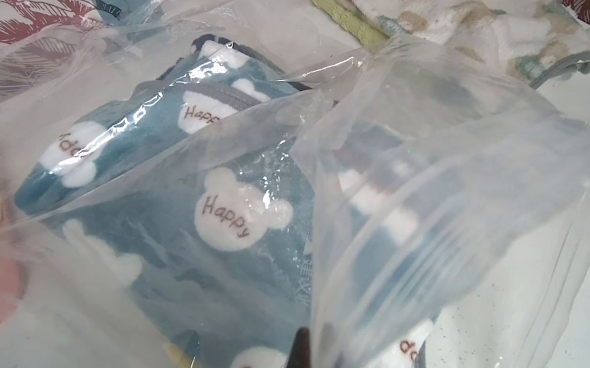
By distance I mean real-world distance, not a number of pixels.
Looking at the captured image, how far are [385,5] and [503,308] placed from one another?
36.6 cm

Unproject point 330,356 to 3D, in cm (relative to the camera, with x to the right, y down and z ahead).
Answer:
(0.9, 4.0, 8.2)

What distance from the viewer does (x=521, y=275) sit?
0.998 feet

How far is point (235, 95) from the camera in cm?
31.9

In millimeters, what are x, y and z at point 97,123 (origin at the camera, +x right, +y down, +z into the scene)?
(-173, -51, 289)

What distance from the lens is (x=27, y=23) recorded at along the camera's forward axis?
44.4 centimetres

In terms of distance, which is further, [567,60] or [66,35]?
[66,35]

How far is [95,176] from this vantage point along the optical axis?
0.929 ft

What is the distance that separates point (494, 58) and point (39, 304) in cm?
54.5

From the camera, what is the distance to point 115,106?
0.999ft

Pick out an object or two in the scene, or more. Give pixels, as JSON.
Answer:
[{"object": "blanket", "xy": [213, 186]}]

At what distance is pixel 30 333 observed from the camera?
1.035 feet

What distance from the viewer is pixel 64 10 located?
45.8cm

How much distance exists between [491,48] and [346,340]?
1.164 ft

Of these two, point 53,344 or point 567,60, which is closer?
point 53,344

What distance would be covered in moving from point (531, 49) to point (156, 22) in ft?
1.75

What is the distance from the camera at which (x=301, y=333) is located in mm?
92

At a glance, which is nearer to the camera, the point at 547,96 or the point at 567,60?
the point at 567,60
